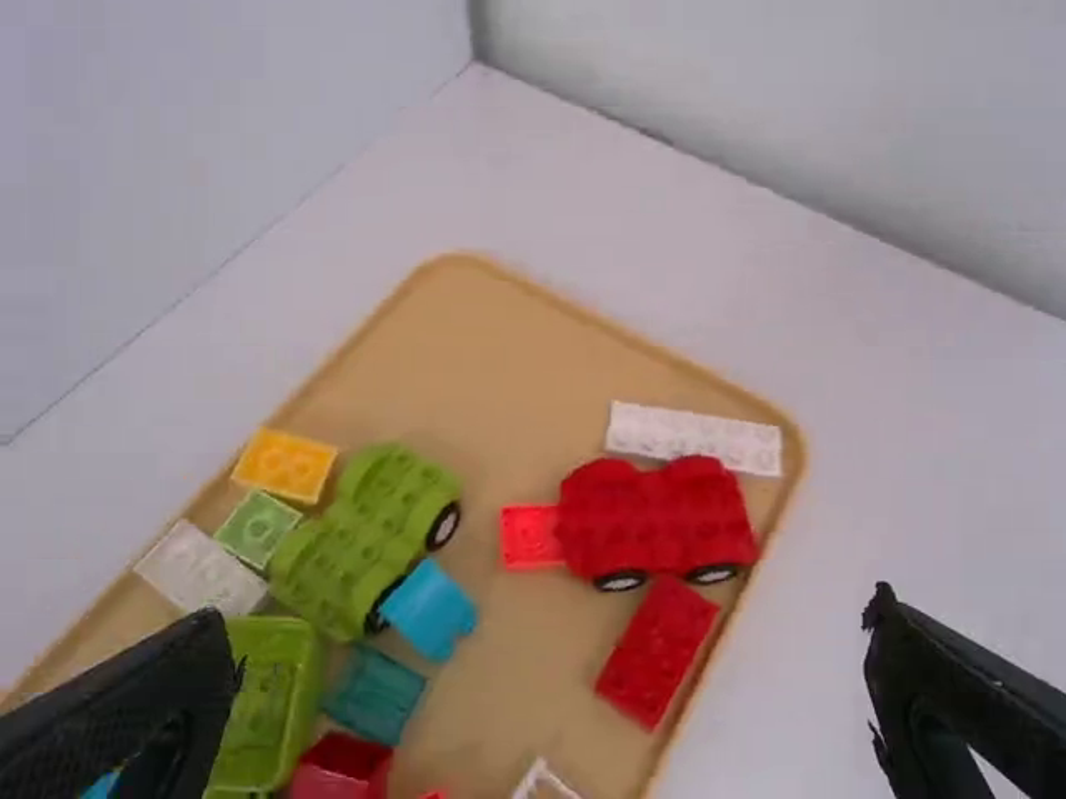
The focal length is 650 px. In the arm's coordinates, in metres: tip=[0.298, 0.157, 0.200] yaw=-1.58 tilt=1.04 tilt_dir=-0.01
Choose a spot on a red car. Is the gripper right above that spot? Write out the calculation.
Red car: pixel (655, 523)
Where the gripper would land: (550, 765)
Gap right in the picture ≈ 0.052 m
Gap up in the picture ≈ 0.101 m
Picture right, in the arm's axes = (cos(yaw), sin(yaw)) = (cos(-1.58), sin(-1.58)) = (-0.009, -1.000)
Picture up, in the arm's axes = (-sin(yaw), cos(yaw)) = (1.000, -0.009)
Move = gap right × picture right + gap up × picture up = 0.052 × (-0.009, -1.000) + 0.101 × (1.000, -0.009) = (0.101, -0.053) m
Target = tip + move = (0.298, 0.157) + (0.101, -0.053) = (0.399, 0.104) m
Distance to move = √(0.101² + (-0.053)²) = 0.114 m
Lined up (within 0.02 m)? 0.114 ≥ 0.02, so no
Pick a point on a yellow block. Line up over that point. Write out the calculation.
Yellow block: pixel (285, 463)
Where the gripper would land: (550, 765)
Gap right in the picture ≈ -0.136 m
Gap up in the picture ≈ 0.138 m
Picture right, in the arm's axes = (cos(yaw), sin(yaw)) = (cos(-1.58), sin(-1.58)) = (-0.009, -1.000)
Picture up, in the arm's axes = (-sin(yaw), cos(yaw)) = (1.000, -0.009)
Move = gap right × picture right + gap up × picture up = -0.136 × (-0.009, -1.000) + 0.138 × (1.000, -0.009) = (0.139, 0.135) m
Target = tip + move = (0.298, 0.157) + (0.139, 0.135) = (0.437, 0.292) m
Distance to move = √(0.139² + 0.135²) = 0.194 m
Lined up before moving (within 0.02 m)? 0.194 ≥ 0.02, so no
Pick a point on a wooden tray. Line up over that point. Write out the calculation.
Wooden tray: pixel (483, 275)
Where the gripper would land: (550, 765)
Gap right in the picture ≈ -0.041 m
Gap up in the picture ≈ 0.284 m
Picture right, in the arm's axes = (cos(yaw), sin(yaw)) = (cos(-1.58), sin(-1.58)) = (-0.009, -1.000)
Picture up, in the arm's axes = (-sin(yaw), cos(yaw)) = (1.000, -0.009)
Move = gap right × picture right + gap up × picture up = -0.041 × (-0.009, -1.000) + 0.284 × (1.000, -0.009) = (0.284, 0.038) m
Target = tip + move = (0.298, 0.157) + (0.284, 0.038) = (0.582, 0.195) m
Distance to move = √(0.284² + 0.038²) = 0.287 m
Lined up before moving (within 0.02 m)? 0.287 ≥ 0.02, so no
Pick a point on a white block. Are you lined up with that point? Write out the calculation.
White block: pixel (692, 440)
Where the gripper would land: (550, 765)
Gap right in the picture ≈ 0.080 m
Gap up in the picture ≈ 0.158 m
Picture right, in the arm's axes = (cos(yaw), sin(yaw)) = (cos(-1.58), sin(-1.58)) = (-0.009, -1.000)
Picture up, in the arm's axes = (-sin(yaw), cos(yaw)) = (1.000, -0.009)
Move = gap right × picture right + gap up × picture up = 0.080 × (-0.009, -1.000) + 0.158 × (1.000, -0.009) = (0.157, -0.081) m
Target = tip + move = (0.298, 0.157) + (0.157, -0.081) = (0.455, 0.076) m
Distance to move = √(0.157² + (-0.081)²) = 0.177 m
Lined up (within 0.02 m)? 0.177 ≥ 0.02, so no
